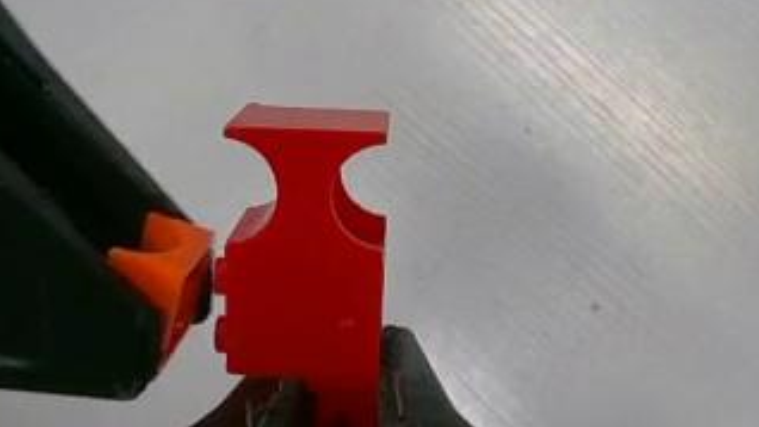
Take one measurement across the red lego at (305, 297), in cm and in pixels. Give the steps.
Actual span ≈ 2.0 cm
Opposite edges: (222, 294), (379, 300)
Span in pixels = √((379 − 222)² + (300 − 294)²) = 157 px
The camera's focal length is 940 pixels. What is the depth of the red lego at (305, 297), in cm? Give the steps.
Distance = focal length × actual span ÷ span in pixels = 940 × 2.0 ÷ 157 = 12.0 cm
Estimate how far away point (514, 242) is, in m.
0.391
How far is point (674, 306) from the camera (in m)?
0.364
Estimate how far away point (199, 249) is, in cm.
12.6
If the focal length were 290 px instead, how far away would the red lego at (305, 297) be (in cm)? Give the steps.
Distance = focal length × actual span ÷ span in pixels = 290 × 2.0 ÷ 157 = 3.7 cm
